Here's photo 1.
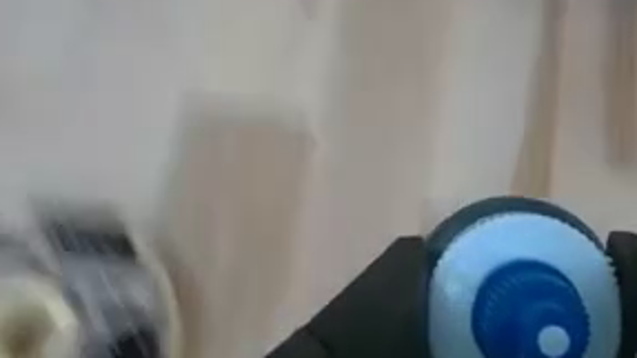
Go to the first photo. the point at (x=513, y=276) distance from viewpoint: 0.09 m
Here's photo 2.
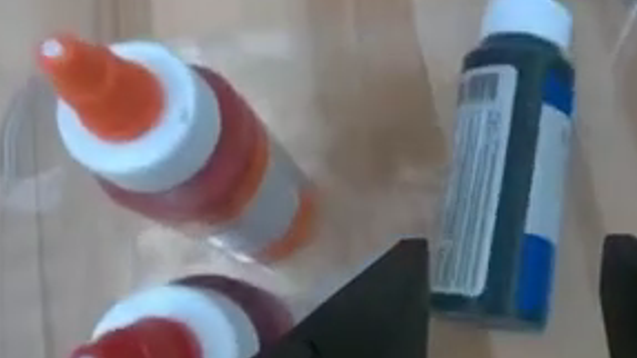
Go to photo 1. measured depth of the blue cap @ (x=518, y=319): 0.08 m
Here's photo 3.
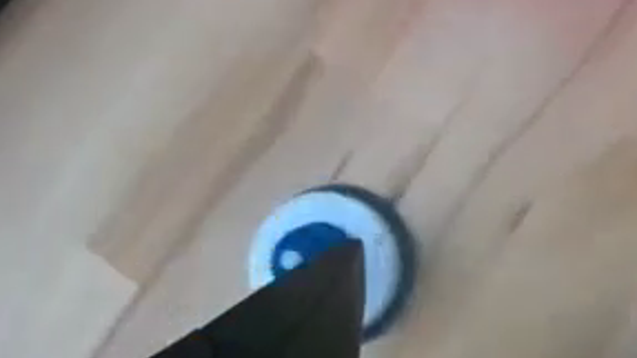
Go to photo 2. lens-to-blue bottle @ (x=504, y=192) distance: 0.19 m
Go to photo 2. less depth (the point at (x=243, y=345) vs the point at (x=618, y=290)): the point at (x=618, y=290)
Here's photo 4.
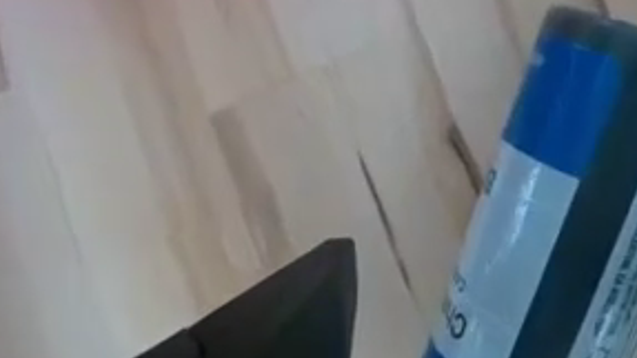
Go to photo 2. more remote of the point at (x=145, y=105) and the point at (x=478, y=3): the point at (x=478, y=3)
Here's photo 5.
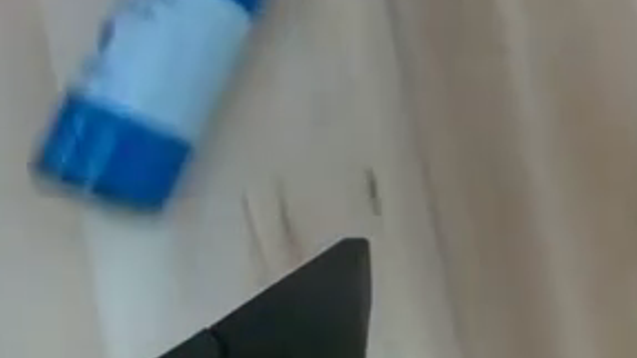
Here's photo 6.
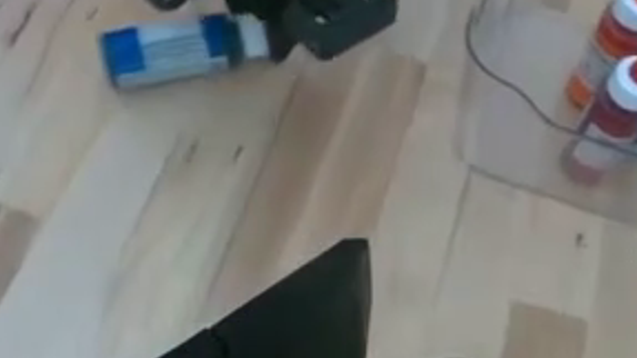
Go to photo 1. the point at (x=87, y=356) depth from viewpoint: 0.22 m
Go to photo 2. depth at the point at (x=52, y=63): 0.13 m
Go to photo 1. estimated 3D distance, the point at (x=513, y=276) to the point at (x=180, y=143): 0.19 m
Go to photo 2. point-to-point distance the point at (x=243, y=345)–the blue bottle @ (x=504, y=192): 0.09 m
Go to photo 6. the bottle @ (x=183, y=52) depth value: 0.45 m
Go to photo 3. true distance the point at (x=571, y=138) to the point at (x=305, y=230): 0.09 m
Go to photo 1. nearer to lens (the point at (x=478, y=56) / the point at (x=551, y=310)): the point at (x=551, y=310)
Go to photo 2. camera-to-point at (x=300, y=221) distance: 0.22 m
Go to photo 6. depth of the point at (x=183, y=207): 0.44 m
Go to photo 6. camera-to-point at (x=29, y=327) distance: 0.41 m
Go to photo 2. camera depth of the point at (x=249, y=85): 0.25 m
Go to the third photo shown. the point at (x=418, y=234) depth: 0.23 m
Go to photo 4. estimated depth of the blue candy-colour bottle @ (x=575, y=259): 0.10 m
